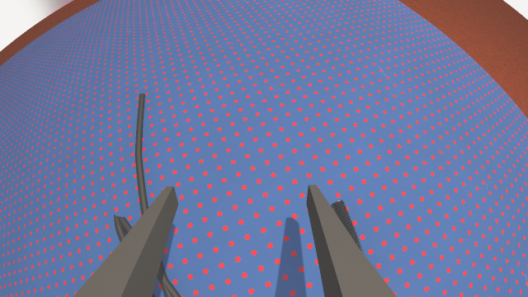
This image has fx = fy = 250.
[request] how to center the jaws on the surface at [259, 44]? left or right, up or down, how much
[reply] 10 millimetres right; 57 millimetres up
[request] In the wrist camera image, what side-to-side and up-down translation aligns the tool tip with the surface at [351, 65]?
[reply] 90 millimetres right; 45 millimetres up
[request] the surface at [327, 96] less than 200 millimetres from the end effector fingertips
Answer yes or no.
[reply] yes
